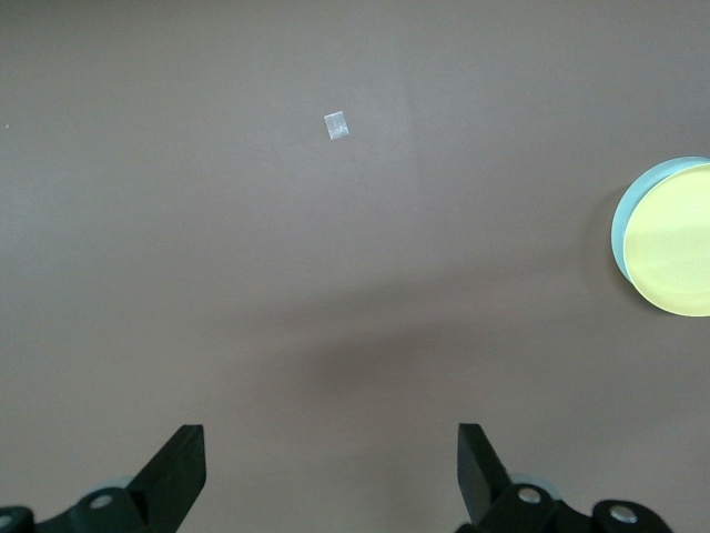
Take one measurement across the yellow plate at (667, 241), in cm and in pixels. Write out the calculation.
Actual size ≈ 16.3 cm
Edge pixels: (666, 179), (666, 310)
Size in the image = 310 - 179 = 131 px
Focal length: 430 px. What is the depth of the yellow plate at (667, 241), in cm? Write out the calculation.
Depth = focal length * actual size / size in the image = 430 * 16.3 / 131 = 53.5 cm
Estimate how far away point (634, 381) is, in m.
0.57
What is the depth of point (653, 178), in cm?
51.0
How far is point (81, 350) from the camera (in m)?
0.58
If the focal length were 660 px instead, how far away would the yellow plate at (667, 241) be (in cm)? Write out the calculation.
Depth = focal length * actual size / size in the image = 660 * 16.3 / 131 = 82.1 cm
